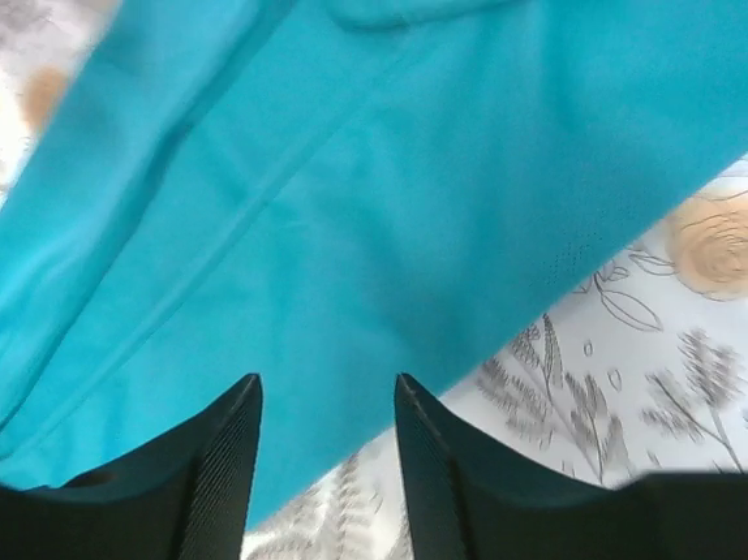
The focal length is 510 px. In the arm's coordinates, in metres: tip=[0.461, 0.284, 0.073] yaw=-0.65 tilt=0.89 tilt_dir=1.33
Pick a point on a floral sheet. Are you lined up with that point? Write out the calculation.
Floral sheet: at (622, 384)
Where the gripper would land, going straight down: (392, 357)
Gap right in the picture ~ 0.079 m
Gap up in the picture ~ -0.005 m
Picture right, in the arm's axes = (cos(yaw), sin(yaw)) = (cos(-0.65), sin(-0.65)) = (0.796, -0.605)
Picture up, in the arm's axes = (-sin(yaw), cos(yaw)) = (0.605, 0.796)
Move = gap right * picture right + gap up * picture up = 0.079 * (0.796, -0.605) + (-0.005) * (0.605, 0.796) = (0.060, -0.052) m
Target = tip + move = (0.461, 0.284) + (0.060, -0.052) = (0.521, 0.232) m
Distance to move = sqrt(0.060**2 + (-0.052)**2) = 0.079 m
Lined up (within 0.02 m)? 0.079 >= 0.02, so no
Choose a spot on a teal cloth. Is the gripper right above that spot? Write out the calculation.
Teal cloth: at (329, 196)
Where the gripper would land, going straight down: (392, 357)
Gap right in the picture ~ -0.026 m
Gap up in the picture ~ 0.063 m
Picture right, in the arm's axes = (cos(yaw), sin(yaw)) = (cos(-0.65), sin(-0.65)) = (0.796, -0.605)
Picture up, in the arm's axes = (-sin(yaw), cos(yaw)) = (0.605, 0.796)
Move = gap right * picture right + gap up * picture up = -0.026 * (0.796, -0.605) + 0.063 * (0.605, 0.796) = (0.017, 0.066) m
Target = tip + move = (0.461, 0.284) + (0.017, 0.066) = (0.478, 0.350) m
Distance to move = sqrt(0.017**2 + 0.066**2) = 0.068 m
Lined up (within 0.02 m)? 0.068 >= 0.02, so no
